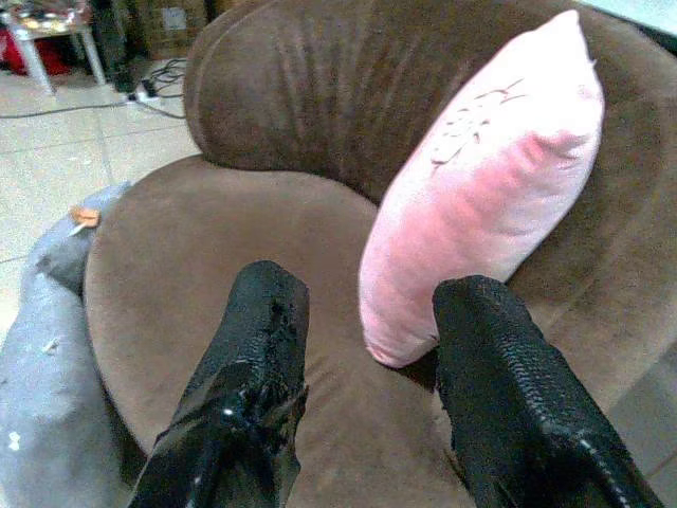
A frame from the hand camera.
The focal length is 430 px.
Could you estimate how far the point at 629,53 is from the camera? Reply in plain English. Answer: It's 53.7 cm away.
Estimate, in the real 3D scene, the distance from the point at 501,124 to the point at 629,53. Reply in plain English. Answer: Around 32.8 cm.
How much farther away does the point at 418,209 sit than the point at 501,124? Reply in plain English. Answer: Depth difference is 8.9 cm.
How far into the scene is the point at 219,242, counting from the camera? Reply in plain English. Answer: 65.7 cm from the camera.
Could you tell me how far apart the point at 384,16 and the point at 418,209 really are? Reply in plain English. Answer: roughly 45.1 cm
Of the two, the point at 219,150 and the point at 384,16, which one is farther back? Reply in plain English. Answer: That would be the point at 219,150.
What depth would a depth sensor at the camera report for the point at 447,203? Reply in plain English. Answer: About 39.9 cm from the camera.
